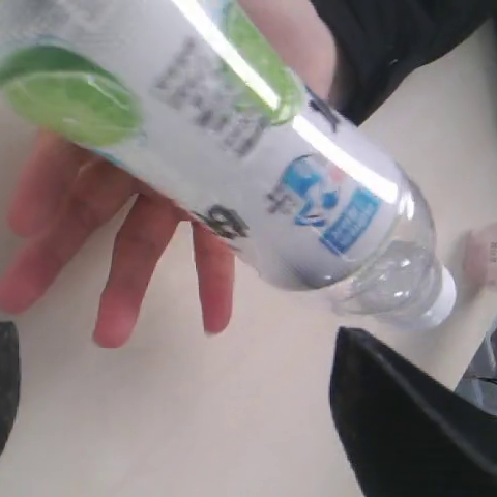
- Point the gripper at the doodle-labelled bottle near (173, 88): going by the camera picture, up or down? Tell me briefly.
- The answer is up.
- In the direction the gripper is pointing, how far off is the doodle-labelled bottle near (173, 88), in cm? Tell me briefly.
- The doodle-labelled bottle near (173, 88) is 0.7 centimeters ahead.
